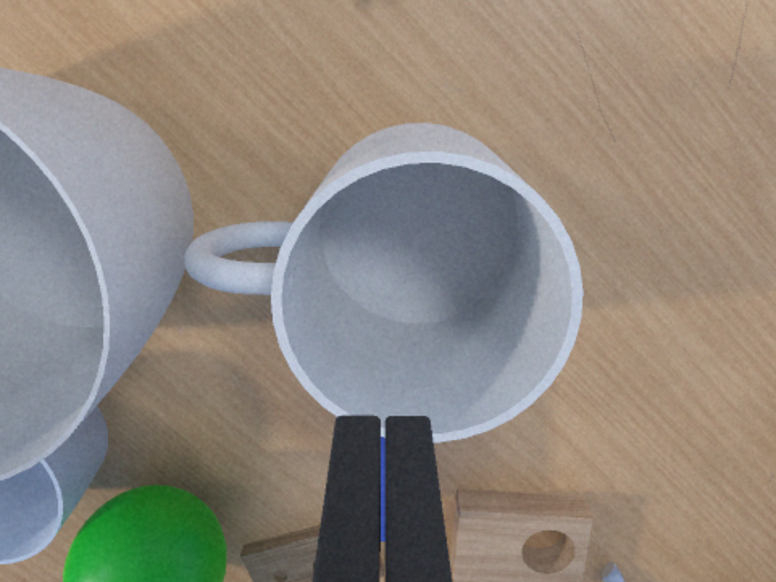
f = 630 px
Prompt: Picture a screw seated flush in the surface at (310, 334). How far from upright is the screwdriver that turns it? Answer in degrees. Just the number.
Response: 90

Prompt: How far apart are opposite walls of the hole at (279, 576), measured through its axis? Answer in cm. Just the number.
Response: 0.7

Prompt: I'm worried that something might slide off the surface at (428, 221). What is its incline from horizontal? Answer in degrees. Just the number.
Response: 0

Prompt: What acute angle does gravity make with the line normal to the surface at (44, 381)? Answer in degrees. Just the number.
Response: 84

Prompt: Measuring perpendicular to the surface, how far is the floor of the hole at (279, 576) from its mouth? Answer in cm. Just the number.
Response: 0.3

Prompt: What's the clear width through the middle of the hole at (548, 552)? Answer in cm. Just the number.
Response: 2.5

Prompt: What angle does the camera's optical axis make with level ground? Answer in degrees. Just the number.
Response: 70

